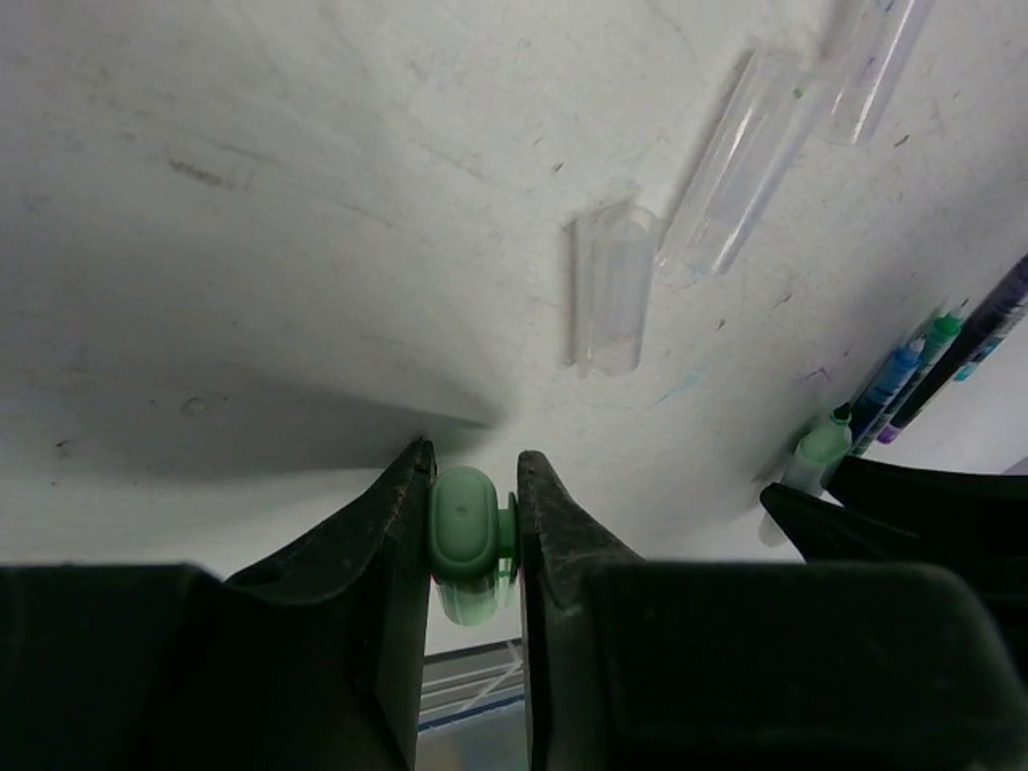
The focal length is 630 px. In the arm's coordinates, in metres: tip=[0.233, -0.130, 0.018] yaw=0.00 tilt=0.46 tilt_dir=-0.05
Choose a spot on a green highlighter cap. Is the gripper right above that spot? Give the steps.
Green highlighter cap: pixel (466, 530)
Where the gripper would land: (466, 439)
Error right in the picture: about -0.012 m
Error up in the picture: about 0.017 m (measured in the arm's xy plane; from this camera angle, the point appears below the landing spot)
Picture right, in the arm's axes = (cos(yaw), sin(yaw)) = (cos(0.00), sin(0.00)) = (1.000, 0.000)
Picture up, in the arm's axes = (-sin(yaw), cos(yaw)) = (0.000, 1.000)
Move = error right * picture right + error up * picture up = -0.012 * (1.000, 0.000) + 0.017 * (0.000, 1.000) = (-0.012, 0.017) m
Target = tip + move = (0.233, -0.130) + (-0.012, 0.017) = (0.221, -0.113) m
Distance to move = sqrt((-0.012)^2 + 0.017^2) = 0.021 m
Lined up (within 0.02 m)? 0.021 >= 0.02, so no
